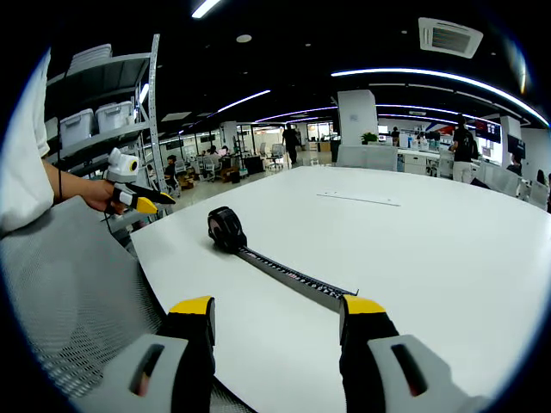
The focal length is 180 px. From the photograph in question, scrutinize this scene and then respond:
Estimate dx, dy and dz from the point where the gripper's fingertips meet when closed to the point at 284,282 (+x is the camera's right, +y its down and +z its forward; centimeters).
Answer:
(0.5, 4.4, 13.7)

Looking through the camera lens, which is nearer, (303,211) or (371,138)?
(303,211)

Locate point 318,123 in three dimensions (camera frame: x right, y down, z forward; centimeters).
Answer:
(122.6, -271.9, 498.5)

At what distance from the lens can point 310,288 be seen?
230 millimetres

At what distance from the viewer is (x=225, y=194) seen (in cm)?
81.4

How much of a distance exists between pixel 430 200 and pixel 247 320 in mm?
663

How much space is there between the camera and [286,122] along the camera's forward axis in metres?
5.092

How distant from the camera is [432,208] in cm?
41.6

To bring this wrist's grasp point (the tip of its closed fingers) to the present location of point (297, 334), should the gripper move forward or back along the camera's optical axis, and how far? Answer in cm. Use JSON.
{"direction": "forward", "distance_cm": 5.2}

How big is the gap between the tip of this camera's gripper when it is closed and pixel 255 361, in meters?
0.104

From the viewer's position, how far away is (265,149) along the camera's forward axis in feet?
17.349

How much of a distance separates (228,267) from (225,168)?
481.7 cm

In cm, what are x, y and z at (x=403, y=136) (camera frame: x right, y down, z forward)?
(353.3, -217.1, 395.4)

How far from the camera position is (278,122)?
507.4 cm

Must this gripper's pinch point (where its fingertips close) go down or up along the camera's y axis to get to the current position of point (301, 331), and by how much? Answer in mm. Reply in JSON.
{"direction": "down", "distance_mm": 77}

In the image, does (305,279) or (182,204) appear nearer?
(305,279)

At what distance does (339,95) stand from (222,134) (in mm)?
3736

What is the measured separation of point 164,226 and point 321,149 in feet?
17.556

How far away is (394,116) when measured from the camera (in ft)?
15.786

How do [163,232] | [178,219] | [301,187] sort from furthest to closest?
[301,187], [178,219], [163,232]

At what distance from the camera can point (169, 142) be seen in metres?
4.670

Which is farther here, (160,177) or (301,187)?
(160,177)

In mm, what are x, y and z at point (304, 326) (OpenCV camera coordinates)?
(31, 136, 187)

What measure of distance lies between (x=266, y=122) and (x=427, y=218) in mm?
5507

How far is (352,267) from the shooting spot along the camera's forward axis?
0.898 ft

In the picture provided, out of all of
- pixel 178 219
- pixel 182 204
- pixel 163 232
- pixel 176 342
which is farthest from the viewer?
pixel 182 204

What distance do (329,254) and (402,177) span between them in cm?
76.5
